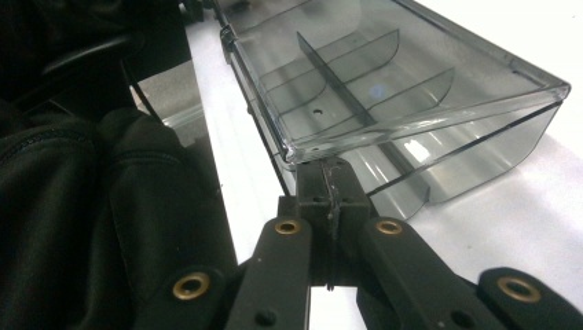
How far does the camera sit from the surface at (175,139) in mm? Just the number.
284
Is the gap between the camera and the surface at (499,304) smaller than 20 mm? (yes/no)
no
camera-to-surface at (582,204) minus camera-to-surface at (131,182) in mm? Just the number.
-56
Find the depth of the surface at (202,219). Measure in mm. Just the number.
202
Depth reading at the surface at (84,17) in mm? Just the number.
331
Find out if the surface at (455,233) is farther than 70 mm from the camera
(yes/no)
yes
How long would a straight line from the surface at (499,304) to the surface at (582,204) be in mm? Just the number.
132
